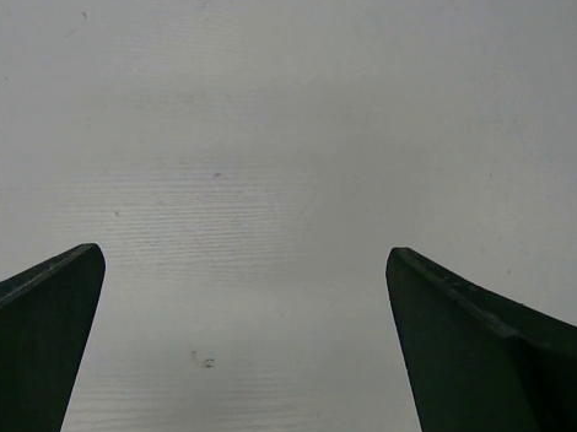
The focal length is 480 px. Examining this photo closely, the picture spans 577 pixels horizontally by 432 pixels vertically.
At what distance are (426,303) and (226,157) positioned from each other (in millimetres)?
246

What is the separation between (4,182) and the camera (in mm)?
314

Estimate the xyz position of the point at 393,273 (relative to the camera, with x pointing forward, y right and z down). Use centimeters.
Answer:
(14.6, 3.1, 1.7)

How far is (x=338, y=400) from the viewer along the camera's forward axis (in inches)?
13.02

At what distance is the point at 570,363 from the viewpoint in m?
0.064

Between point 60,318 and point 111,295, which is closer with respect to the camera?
point 60,318

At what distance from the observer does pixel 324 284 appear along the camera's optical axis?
34.1 cm

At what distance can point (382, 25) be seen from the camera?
1.243 feet

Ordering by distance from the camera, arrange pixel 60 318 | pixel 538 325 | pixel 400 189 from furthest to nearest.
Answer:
pixel 400 189 → pixel 60 318 → pixel 538 325

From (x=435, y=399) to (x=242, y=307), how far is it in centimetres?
22.7

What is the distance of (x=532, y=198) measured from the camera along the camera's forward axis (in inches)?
14.90

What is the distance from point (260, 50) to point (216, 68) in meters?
0.037

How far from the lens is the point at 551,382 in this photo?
0.224ft

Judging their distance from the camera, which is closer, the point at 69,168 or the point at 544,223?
the point at 69,168

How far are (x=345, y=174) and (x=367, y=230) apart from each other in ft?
0.142

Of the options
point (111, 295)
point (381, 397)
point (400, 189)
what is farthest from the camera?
point (400, 189)

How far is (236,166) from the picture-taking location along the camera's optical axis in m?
0.342

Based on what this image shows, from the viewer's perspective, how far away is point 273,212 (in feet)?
1.122

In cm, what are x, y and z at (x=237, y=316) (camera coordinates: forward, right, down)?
(32.7, -3.5, 6.8)

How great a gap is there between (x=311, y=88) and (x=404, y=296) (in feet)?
0.839

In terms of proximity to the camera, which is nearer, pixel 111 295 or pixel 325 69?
pixel 111 295

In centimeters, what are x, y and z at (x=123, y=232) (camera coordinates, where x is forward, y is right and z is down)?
(32.2, -11.3, 1.1)

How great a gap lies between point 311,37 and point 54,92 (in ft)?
0.637
